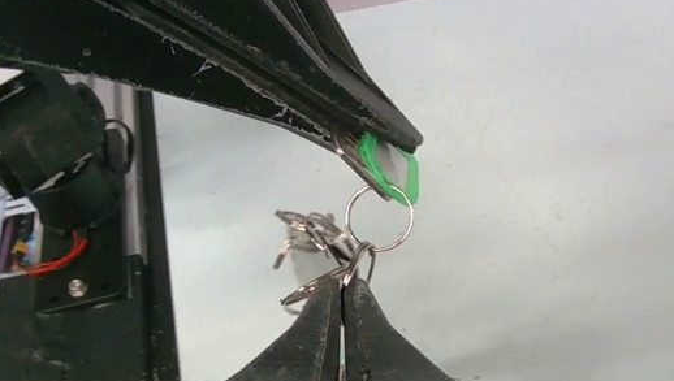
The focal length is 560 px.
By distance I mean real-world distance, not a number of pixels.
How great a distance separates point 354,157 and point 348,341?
0.066m

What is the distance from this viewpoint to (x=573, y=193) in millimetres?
492

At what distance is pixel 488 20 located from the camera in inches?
26.36

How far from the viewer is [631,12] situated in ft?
2.178

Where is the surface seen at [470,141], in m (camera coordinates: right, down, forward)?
(0.128, -0.047, 0.541)

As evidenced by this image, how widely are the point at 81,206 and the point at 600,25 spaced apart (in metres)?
0.583

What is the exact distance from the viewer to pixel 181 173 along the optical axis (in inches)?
21.12

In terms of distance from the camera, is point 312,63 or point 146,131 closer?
point 312,63

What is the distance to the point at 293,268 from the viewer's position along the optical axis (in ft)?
1.492

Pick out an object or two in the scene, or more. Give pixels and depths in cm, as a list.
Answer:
- green key [394, 176]: 15.6 cm

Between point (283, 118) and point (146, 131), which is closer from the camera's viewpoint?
point (283, 118)

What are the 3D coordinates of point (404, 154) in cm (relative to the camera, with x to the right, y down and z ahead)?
(2.0, -1.1, 16.6)

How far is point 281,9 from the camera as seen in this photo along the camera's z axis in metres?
0.159

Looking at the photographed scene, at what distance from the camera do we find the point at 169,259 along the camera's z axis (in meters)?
0.472

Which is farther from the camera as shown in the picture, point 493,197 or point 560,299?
point 493,197

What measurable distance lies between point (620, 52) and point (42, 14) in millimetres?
634

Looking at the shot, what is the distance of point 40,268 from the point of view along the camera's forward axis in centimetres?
45.4

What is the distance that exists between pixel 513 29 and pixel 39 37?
2.022ft
